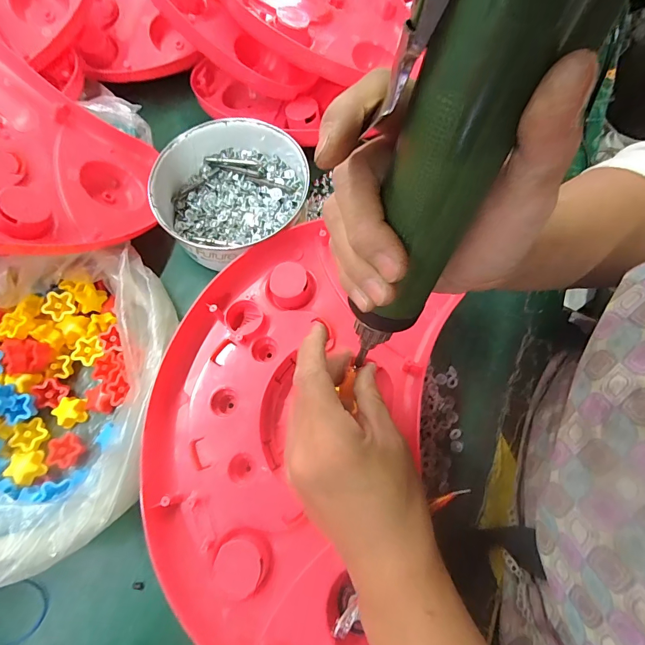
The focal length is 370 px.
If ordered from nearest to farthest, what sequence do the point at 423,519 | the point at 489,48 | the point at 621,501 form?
the point at 489,48 → the point at 621,501 → the point at 423,519

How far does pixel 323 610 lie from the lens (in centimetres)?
24.2

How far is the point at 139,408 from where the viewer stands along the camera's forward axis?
11.48 inches

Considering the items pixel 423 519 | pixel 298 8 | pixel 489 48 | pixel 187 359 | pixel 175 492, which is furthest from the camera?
pixel 298 8

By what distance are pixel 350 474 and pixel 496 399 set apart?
0.188 m

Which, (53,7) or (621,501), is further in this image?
(53,7)

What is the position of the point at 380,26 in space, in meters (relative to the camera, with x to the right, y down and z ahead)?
(0.060, -0.307, 0.388)

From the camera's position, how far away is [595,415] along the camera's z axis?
0.188m

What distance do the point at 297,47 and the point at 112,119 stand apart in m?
0.199

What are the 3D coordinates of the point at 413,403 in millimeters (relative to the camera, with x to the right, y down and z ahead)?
(68, 60, 279)

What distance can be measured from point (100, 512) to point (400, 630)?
0.206 metres

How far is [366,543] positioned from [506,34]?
0.702 ft

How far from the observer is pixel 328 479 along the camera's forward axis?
0.613ft

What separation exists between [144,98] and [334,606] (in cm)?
53.3

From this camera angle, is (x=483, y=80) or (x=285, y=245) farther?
(x=285, y=245)

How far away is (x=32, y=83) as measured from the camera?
332 mm

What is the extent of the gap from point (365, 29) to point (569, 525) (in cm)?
44.9

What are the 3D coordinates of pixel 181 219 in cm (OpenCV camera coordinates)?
(-14.1, -10.2, 37.2)

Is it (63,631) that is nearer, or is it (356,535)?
(356,535)

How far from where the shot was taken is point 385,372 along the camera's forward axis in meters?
0.295

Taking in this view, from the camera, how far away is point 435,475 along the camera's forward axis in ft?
0.962

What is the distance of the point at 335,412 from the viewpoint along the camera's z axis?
0.198 m

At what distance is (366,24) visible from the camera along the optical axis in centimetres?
38.3
